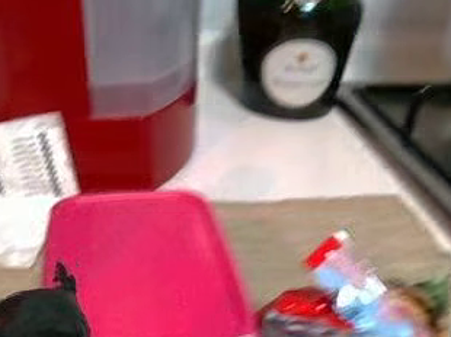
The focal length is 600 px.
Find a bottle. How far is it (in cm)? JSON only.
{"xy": [297, 5], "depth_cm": 42.8}
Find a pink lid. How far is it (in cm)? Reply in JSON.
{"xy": [165, 302], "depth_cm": 20.3}
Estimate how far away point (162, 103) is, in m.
0.343
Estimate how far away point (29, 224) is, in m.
0.314
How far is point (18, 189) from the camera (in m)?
0.327
